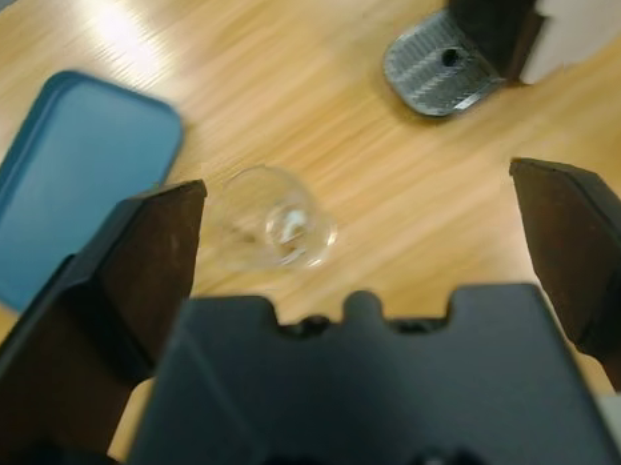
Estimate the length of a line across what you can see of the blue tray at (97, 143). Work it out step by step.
True size ≈ 23.6 cm
Opposite edges: (10, 307), (126, 89)
Apparent size = √((126 − 10)² + (307 − 89)²) = 247 px
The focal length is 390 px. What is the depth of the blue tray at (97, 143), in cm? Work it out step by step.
Distance = focal length × true size / apparent size = 390 × 23.6 / 247 = 37.3 cm
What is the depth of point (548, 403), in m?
0.04
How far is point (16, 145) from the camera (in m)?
0.39
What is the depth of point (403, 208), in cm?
34.0
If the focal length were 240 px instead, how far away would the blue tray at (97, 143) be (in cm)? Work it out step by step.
Distance = focal length × true size / apparent size = 240 × 23.6 / 247 = 22.9 cm
